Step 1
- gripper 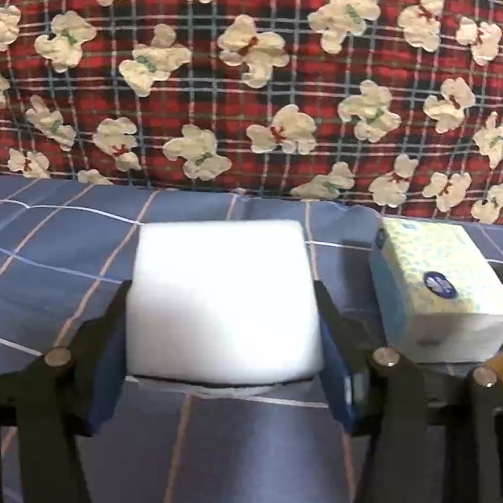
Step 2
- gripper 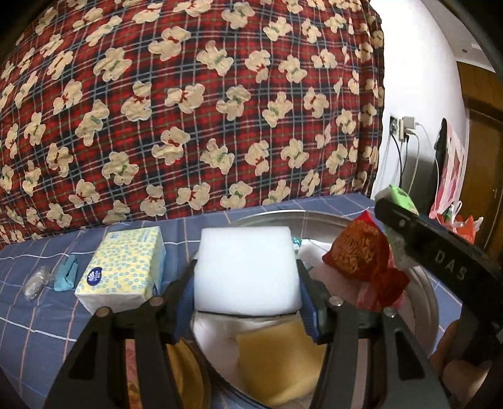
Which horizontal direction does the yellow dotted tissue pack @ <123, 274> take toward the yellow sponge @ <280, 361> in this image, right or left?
right
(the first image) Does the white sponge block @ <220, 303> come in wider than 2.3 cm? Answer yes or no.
yes
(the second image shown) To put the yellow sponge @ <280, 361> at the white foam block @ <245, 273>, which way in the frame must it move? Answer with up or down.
up
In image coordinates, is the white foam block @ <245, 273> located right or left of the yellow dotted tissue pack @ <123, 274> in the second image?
right
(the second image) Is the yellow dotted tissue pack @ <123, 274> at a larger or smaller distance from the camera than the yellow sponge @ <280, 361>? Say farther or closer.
farther
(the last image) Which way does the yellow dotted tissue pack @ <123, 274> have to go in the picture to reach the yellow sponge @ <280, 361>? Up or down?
down
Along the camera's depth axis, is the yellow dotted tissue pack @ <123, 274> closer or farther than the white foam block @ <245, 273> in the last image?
farther
